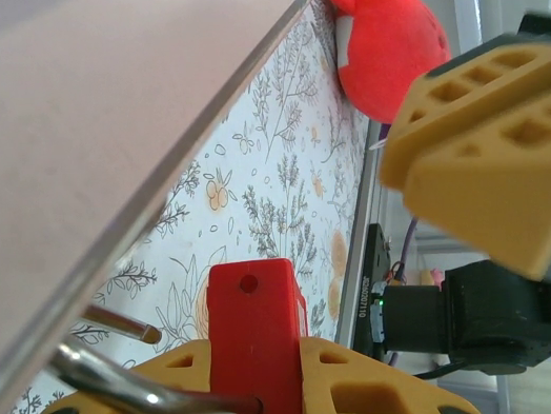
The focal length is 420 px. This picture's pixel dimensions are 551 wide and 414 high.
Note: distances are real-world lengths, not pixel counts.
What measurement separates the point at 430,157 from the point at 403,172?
12mm

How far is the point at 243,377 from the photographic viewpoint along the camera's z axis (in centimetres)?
8.7

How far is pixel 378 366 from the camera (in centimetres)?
7.8

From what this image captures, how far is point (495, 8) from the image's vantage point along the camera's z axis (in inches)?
20.45

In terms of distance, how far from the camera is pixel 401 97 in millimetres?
377

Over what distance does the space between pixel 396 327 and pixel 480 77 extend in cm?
28.7

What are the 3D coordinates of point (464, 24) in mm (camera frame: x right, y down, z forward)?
(234, -226, 527)

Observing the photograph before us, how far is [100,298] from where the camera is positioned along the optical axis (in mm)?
127

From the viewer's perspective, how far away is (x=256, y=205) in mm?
226

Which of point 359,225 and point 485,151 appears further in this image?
point 359,225

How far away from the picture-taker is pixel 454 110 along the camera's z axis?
11.7 cm

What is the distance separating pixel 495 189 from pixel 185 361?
8.0cm

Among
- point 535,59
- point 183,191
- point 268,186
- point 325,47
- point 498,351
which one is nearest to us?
point 535,59

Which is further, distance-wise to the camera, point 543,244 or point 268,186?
point 268,186

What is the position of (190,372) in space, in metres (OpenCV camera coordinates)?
(-0.016, 0.030, 0.075)

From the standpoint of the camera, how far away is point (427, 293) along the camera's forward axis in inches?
15.09

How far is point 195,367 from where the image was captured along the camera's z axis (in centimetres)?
7.7

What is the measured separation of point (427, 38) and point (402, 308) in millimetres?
236

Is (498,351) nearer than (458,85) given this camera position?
No

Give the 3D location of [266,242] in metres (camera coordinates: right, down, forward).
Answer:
(-0.005, 0.020, 0.234)

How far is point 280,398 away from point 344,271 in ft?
0.93

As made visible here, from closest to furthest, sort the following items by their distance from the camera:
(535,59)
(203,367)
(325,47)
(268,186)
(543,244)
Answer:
(203,367)
(543,244)
(535,59)
(268,186)
(325,47)

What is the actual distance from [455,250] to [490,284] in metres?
0.41
